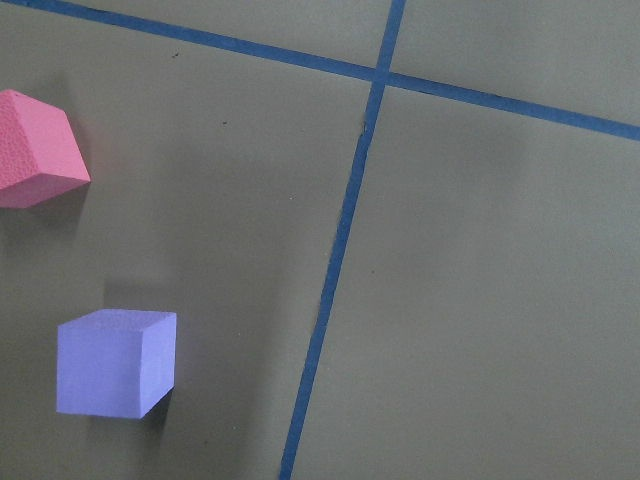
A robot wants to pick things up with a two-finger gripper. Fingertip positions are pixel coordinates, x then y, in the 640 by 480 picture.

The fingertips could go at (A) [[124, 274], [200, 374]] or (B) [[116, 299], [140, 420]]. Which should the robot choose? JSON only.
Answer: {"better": "B", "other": "slips"}

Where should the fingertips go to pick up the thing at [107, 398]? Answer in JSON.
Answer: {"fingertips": [[79, 311], [159, 408]]}

